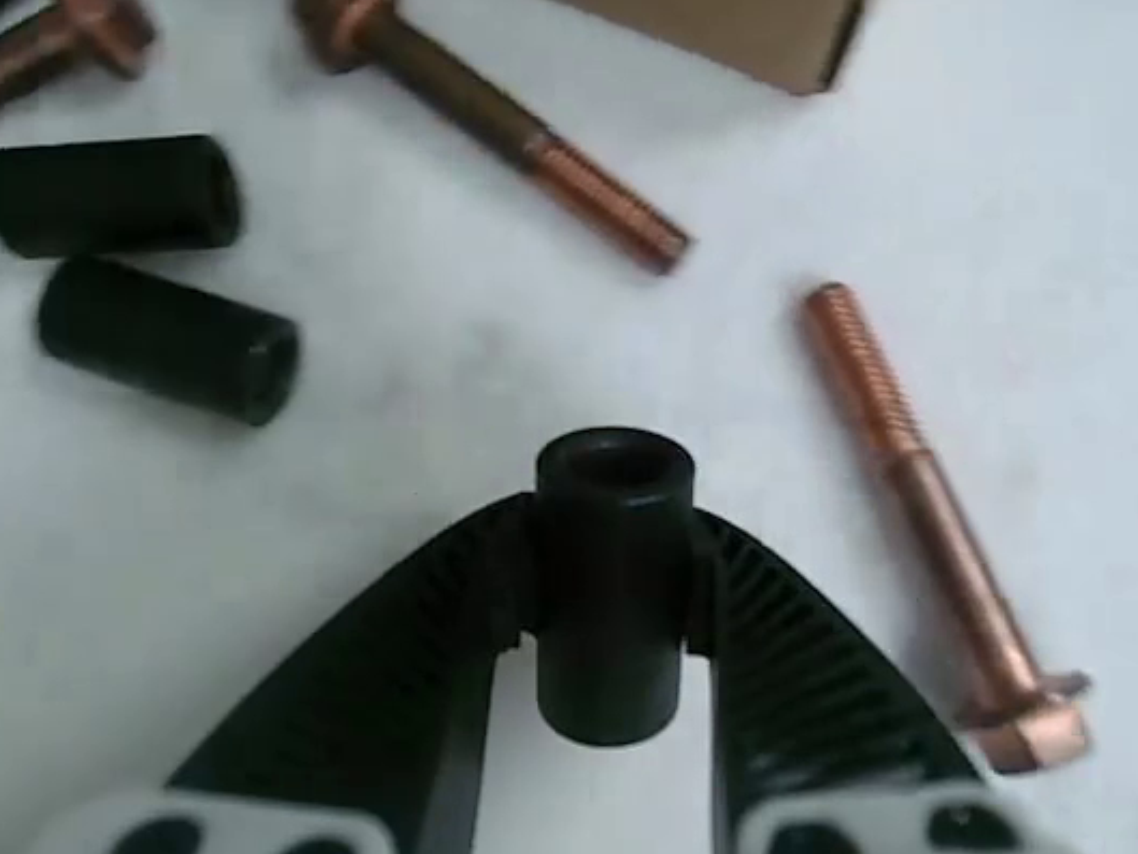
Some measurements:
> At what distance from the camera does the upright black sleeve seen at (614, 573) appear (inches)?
approximately 4.7 inches
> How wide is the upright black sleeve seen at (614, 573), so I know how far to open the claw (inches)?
approximately 0.8 inches
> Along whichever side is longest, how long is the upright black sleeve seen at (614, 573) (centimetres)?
approximately 4.2 centimetres
